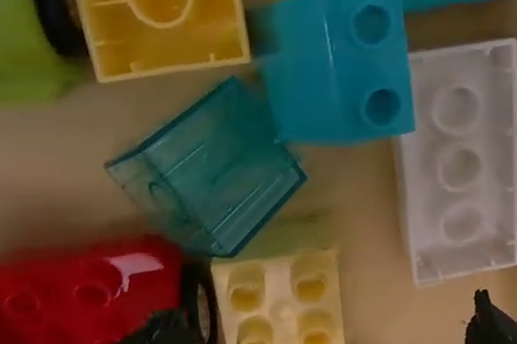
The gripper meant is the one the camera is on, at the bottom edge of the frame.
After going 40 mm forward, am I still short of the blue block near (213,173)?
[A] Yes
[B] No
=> [B] No
